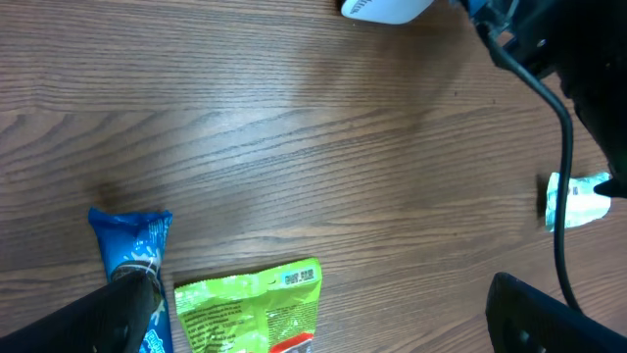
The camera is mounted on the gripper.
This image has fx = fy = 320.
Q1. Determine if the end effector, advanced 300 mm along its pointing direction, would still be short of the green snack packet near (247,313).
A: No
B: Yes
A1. A

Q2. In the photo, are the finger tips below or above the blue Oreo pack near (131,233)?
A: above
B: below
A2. B

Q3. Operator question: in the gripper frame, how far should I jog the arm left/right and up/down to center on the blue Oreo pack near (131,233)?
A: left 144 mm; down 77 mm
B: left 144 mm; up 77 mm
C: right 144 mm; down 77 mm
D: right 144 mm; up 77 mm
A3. A

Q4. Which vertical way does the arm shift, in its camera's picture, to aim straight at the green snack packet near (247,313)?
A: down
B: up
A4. A

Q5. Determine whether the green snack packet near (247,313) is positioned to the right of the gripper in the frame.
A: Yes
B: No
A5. B

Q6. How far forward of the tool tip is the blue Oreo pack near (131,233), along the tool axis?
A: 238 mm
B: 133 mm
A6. B

